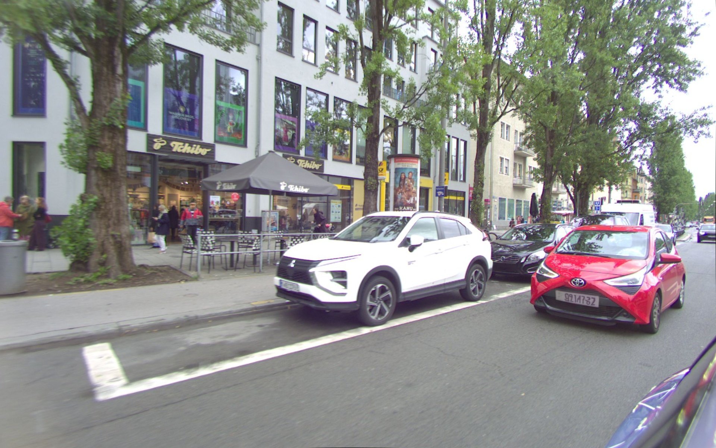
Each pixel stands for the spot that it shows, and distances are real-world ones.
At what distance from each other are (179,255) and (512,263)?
379 inches

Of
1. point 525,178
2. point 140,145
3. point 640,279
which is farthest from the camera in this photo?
point 525,178

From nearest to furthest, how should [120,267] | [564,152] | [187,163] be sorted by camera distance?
[120,267], [187,163], [564,152]

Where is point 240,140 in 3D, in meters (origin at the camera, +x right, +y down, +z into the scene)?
(-5.27, -3.56, 17.28)

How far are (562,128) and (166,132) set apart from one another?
72.7 ft

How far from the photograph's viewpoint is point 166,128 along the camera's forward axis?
14.9 metres

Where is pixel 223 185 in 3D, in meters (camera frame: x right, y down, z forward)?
(-3.37, -0.85, 9.59)

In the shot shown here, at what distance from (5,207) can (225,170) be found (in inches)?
291

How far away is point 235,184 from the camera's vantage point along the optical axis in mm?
9170

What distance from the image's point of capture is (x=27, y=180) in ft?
46.0

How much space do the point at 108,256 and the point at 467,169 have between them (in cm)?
2929

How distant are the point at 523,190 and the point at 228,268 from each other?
148 ft

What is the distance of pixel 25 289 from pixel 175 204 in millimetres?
16826

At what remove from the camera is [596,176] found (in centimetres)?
2570

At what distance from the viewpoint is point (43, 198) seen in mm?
11770

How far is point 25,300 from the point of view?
5795 mm

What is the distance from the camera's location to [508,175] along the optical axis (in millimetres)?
43347

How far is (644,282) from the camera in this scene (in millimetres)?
4925

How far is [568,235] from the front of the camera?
21.4 feet

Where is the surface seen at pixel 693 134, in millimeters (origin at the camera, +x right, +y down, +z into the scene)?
(20767, -4983, 22560)

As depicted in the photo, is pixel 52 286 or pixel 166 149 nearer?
pixel 52 286

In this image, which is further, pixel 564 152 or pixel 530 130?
pixel 530 130

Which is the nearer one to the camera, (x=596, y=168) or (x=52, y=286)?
(x=52, y=286)
